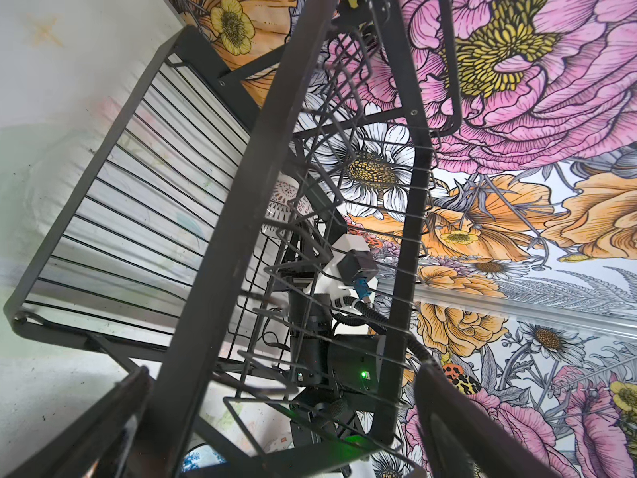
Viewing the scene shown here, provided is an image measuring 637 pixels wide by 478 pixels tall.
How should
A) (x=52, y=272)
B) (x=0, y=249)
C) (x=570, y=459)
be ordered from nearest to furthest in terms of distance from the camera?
(x=0, y=249), (x=52, y=272), (x=570, y=459)

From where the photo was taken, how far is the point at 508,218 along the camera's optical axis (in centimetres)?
50.5

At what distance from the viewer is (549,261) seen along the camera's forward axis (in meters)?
0.594

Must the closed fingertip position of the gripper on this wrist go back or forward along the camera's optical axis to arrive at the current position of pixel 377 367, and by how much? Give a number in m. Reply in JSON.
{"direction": "forward", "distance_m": 0.178}

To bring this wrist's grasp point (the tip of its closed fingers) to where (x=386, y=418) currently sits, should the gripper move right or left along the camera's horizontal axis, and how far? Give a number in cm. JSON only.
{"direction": "right", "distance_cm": 6.8}

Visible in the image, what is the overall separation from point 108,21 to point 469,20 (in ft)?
1.131

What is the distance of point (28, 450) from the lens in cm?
20.5

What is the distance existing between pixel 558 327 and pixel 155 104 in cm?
99.2

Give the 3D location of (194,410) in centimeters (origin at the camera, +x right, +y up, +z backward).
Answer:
(-3.3, -4.3, -6.9)

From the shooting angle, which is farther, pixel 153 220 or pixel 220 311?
pixel 153 220

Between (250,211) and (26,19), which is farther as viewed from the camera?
(26,19)

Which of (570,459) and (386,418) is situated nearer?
(386,418)

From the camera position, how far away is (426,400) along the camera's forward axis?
0.100 meters

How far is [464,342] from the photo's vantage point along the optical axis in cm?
84.1

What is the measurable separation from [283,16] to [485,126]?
27.1 centimetres

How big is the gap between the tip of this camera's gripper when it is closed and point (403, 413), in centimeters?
88.0

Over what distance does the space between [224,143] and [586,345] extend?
92.9cm

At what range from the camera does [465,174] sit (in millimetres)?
437

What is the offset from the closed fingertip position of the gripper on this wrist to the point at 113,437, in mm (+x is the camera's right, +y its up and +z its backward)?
(-43, -3, 26)

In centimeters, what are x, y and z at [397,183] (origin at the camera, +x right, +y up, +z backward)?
(13.6, 9.3, -49.4)

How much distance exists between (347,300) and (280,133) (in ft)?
0.820

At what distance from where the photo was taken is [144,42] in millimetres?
261

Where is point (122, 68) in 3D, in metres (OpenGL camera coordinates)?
(-0.200, 0.163, -0.245)

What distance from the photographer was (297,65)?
0.107 metres

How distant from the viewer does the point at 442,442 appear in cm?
9.0

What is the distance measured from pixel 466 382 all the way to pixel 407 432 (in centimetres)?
20.5

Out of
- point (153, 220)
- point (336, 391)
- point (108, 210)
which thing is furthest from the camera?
point (336, 391)
